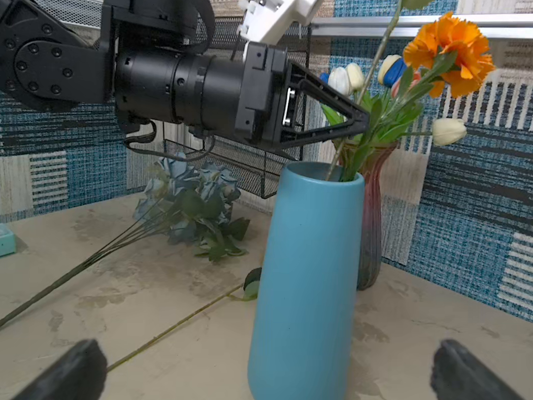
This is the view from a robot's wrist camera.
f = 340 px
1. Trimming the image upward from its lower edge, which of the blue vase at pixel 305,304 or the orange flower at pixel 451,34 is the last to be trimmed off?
The orange flower
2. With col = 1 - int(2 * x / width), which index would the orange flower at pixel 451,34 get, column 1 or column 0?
Column 0
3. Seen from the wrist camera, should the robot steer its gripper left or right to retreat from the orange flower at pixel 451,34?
Left
